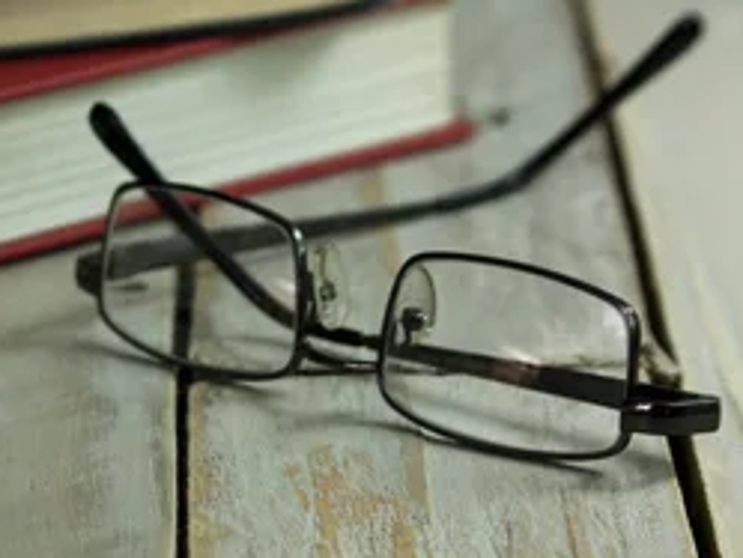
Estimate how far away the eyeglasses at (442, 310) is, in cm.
78.1
